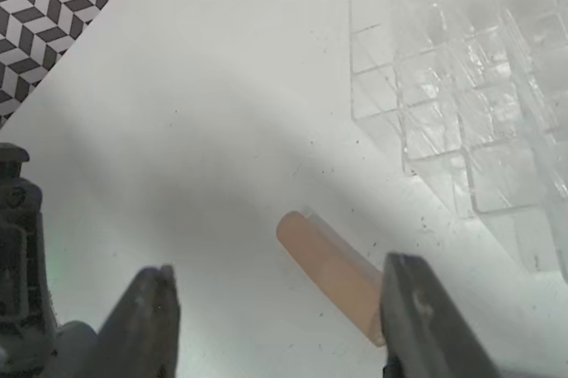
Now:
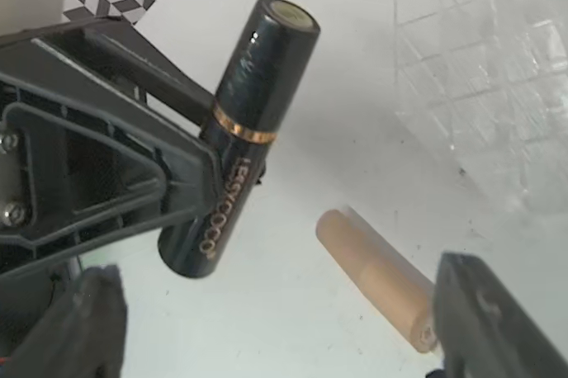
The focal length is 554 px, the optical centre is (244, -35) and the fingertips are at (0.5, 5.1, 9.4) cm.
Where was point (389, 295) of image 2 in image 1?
[347, 292]
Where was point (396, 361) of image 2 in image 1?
[355, 356]
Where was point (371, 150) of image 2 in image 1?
[328, 152]
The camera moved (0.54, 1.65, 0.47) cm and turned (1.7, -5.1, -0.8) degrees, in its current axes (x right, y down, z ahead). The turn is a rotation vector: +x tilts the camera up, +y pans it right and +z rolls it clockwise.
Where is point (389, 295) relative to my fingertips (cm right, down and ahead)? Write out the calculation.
Match in image 1: (347, 292)
Lens distortion: small, but non-square pixels can throw off triangulation
Estimated depth ≈ 26.6 cm
Right of the camera ≈ 6.9 cm
Down from the camera ≈ 14.8 cm
From the fingertips = (right, down, depth) - fingertips = (6.9, 14.8, 26.6) - (0.5, 5.1, 9.4) = (6.4, 9.7, 17.2) cm
Is that point where the fingertips would close? no
